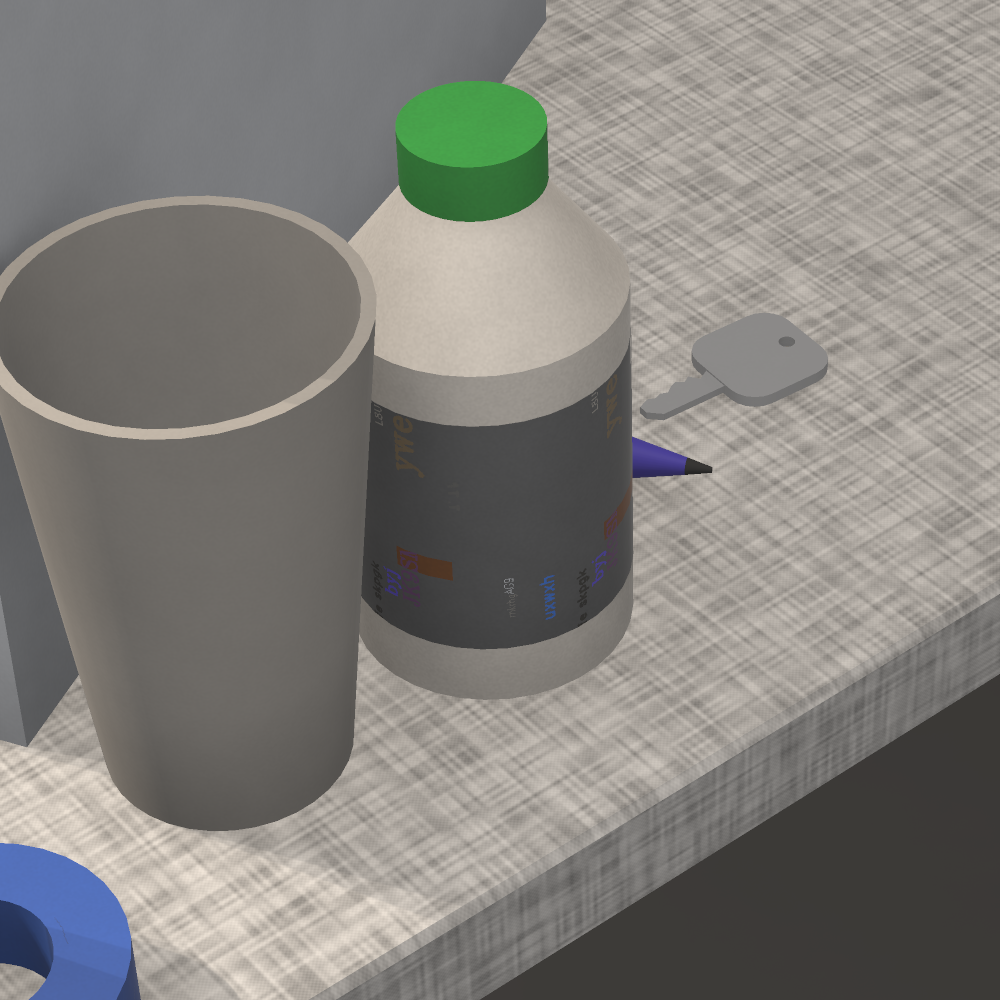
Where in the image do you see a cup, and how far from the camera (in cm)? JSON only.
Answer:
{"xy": [205, 518], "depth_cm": 62.7}

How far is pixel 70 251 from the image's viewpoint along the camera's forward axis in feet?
2.171

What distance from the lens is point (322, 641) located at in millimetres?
668

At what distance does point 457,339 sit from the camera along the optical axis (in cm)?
66.3

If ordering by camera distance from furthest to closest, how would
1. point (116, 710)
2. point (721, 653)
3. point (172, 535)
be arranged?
1. point (721, 653)
2. point (116, 710)
3. point (172, 535)

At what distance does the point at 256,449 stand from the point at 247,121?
0.496 ft

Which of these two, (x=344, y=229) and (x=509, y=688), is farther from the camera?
(x=344, y=229)

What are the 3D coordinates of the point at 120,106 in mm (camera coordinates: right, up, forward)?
(-78, 81, 687)

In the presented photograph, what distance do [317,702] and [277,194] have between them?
0.147 meters

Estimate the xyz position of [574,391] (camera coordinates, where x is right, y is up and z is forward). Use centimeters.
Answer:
(1.5, 2.2, 67.4)

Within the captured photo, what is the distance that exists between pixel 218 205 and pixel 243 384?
0.138 ft

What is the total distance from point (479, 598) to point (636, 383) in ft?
0.383

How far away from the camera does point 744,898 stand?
164.7 centimetres

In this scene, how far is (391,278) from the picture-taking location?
66.8cm

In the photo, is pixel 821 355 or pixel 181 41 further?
pixel 821 355

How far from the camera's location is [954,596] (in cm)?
74.1

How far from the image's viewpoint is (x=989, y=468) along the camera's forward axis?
2.539 ft

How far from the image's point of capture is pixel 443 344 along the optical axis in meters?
0.664
